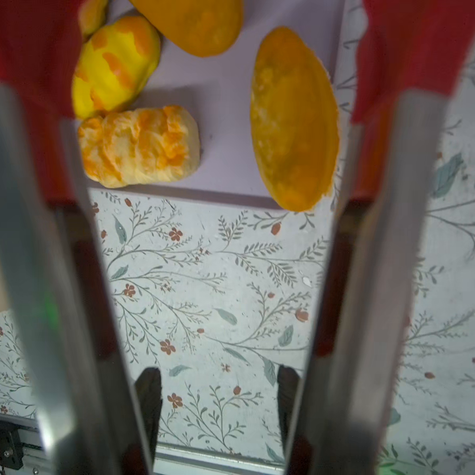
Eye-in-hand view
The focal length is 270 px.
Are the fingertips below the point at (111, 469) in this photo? no
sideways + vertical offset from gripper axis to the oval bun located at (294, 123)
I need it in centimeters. 4.9 centimeters to the right, then 6.9 centimeters up
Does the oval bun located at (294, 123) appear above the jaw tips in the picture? yes
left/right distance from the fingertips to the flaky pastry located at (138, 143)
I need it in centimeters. 6.3 centimeters to the left
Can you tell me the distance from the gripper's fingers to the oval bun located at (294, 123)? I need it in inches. 5.7 inches
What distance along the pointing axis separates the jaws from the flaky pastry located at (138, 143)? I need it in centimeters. 16.0 centimeters
